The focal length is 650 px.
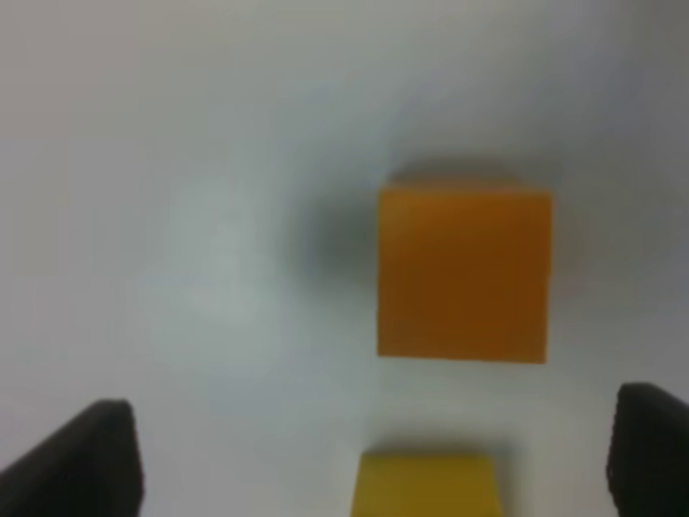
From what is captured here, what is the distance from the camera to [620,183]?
0.189 m

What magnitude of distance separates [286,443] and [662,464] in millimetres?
132

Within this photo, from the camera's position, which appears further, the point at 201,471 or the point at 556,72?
the point at 201,471

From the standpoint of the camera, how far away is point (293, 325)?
20.4cm

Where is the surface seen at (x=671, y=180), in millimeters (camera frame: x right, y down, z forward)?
(92, -22, 188)

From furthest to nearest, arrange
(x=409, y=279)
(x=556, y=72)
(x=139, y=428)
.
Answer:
1. (x=139, y=428)
2. (x=556, y=72)
3. (x=409, y=279)

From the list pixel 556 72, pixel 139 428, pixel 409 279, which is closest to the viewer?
pixel 409 279

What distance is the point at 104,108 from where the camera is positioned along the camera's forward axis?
0.195 metres

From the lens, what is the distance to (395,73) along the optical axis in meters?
0.188

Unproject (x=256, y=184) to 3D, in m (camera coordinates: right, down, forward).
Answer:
(-0.027, -0.022, 0.196)

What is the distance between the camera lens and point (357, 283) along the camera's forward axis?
200 millimetres

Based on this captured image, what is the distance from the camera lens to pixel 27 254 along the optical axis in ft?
0.673

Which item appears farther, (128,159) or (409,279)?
(128,159)

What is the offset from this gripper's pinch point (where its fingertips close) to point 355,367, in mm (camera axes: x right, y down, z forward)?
(0, 4, 85)

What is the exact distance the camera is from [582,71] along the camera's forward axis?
18.5cm

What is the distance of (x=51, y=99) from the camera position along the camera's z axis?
0.642ft

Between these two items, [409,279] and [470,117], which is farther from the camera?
[470,117]

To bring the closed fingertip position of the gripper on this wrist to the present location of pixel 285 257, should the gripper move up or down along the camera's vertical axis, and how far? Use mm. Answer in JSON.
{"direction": "up", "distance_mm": 30}

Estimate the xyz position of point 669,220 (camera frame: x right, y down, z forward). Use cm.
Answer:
(9.3, -1.1, 19.0)

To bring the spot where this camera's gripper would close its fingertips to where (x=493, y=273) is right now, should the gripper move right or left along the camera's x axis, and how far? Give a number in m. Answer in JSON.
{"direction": "right", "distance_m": 0.031}

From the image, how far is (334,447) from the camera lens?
210 mm

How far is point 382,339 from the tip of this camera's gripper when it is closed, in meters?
0.040

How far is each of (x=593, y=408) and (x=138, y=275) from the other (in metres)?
0.146

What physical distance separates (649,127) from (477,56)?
0.052 metres

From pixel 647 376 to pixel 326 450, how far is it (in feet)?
0.331

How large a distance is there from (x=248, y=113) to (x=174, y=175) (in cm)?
2.9

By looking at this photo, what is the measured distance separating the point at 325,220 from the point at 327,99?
0.035 meters
